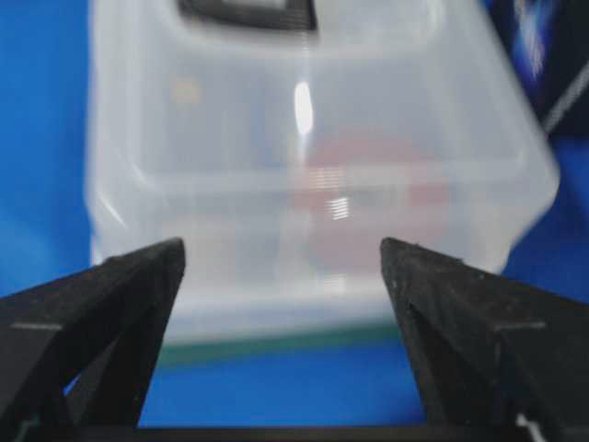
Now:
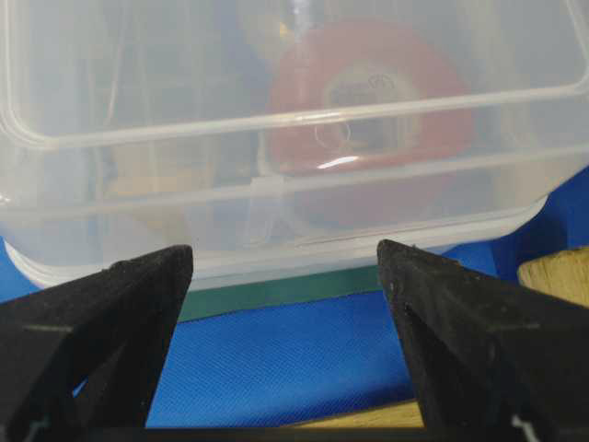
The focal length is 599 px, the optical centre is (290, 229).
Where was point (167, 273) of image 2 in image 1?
on the gripper
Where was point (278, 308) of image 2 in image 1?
[299, 355]
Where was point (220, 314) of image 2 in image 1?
[249, 358]
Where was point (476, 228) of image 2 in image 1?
hidden
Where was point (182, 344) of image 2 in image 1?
[215, 383]
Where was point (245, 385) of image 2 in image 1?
[269, 420]
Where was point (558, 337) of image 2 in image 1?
on the gripper
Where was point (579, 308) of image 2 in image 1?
on the gripper
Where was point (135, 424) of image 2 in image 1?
on the gripper
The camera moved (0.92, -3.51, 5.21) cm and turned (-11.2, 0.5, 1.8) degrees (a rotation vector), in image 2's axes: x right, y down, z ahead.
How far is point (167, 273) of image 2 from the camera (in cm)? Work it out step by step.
Match in image 1: it moves with the camera, so can't triangulate
Depth ≈ 13.4 cm
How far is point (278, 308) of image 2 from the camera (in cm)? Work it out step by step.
Match in image 1: (299, 355)
Lens distortion: small
Corrected for the turn = (299, 355) rotated by (11.2, -0.5, -1.8) degrees = (296, 236)
Shift in y = 236 − 308 = -72 px
Pixels from centre = 236 − 229 = 7 px
Depth = (focal length × move down − pixels from centre × move ahead) ÷ shift = (599 × (-3.51) − 7 × 5.21) ÷ (-72) = (-2102.49 − 36.47) ÷ (-72) = -2138.96 ÷ (-72) = 29.7 cm
